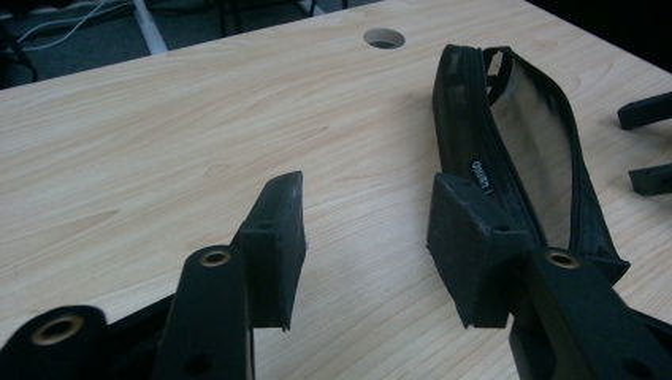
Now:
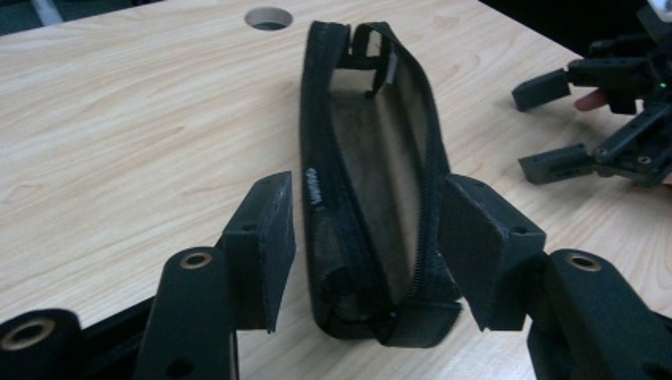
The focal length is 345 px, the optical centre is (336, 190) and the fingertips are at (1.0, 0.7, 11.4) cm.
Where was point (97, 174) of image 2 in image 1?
[267, 160]
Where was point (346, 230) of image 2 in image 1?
[515, 208]
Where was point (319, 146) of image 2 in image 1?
[480, 142]
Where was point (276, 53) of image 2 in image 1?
[396, 68]
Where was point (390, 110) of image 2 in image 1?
[505, 119]
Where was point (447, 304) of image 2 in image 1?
[612, 261]
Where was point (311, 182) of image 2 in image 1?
[478, 172]
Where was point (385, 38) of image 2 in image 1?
[508, 60]
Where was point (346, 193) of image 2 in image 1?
[513, 180]
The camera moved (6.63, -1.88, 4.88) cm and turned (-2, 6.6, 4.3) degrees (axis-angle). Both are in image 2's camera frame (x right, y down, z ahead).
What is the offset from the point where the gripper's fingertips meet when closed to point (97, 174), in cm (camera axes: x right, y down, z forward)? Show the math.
Same point in image 1: (267, 160)
Lens distortion: small
Corrected for the turn = (267, 160) rotated by (2, -6.6, -4.3) degrees = (222, 154)
Shift in x = 222 − 97 = 125 px
Pixels from centre = 222 − 336 = -114 px
Depth = (focal length × move right − pixels from centre × move ahead) ÷ shift = (345 × 6.63 − (-114) × 4.88) ÷ 125 = (2287.35 − (-556.32)) ÷ 125 = 2843.67 ÷ 125 = 22.7 cm
Right of the camera = (x − centre x) × depth ÷ focal length = (97 − 336) × 22.7 ÷ 345 = -15.7 cm
Down from the camera = (y − centre y) × depth ÷ focal length = (174 − 190) × 22.7 ÷ 345 = -1.1 cm
Offset = (right, down, depth) − fingertips = (-15.7, -1.1, 22.7) − (1.0, 0.7, 11.4) = (-16.7, -1.8, 11.3) cm
If I closed now, would that point be between the fingertips? no
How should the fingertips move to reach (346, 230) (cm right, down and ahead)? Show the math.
Same point in image 1: (515, 208)
Lens distortion: small
Corrected for the turn = (515, 208) rotated by (2, -6.6, -4.3) degrees = (468, 184)
Shift in x = 468 − 346 = 122 px
Pixels from centre = 468 − 336 = 132 px
Depth = (focal length × move right − pixels from centre × move ahead) ÷ shift = (345 × 6.63 − 132 × 4.88) ÷ 122 = (2287.35 − 644.16) ÷ 122 = 1643.19 ÷ 122 = 13.5 cm
Right of the camera = (x − centre x) × depth ÷ focal length = (346 − 336) × 13.5 ÷ 345 = 0.4 cm
Down from the camera = (y − centre y) × depth ÷ focal length = (230 − 190) × 13.5 ÷ 345 = 1.6 cm
Offset = (right, down, depth) − fingertips = (0.4, 1.6, 13.5) − (1.0, 0.7, 11.4) = (-0.6, 0.9, 2.1) cm
If I closed now, would that point be between the fingertips? no
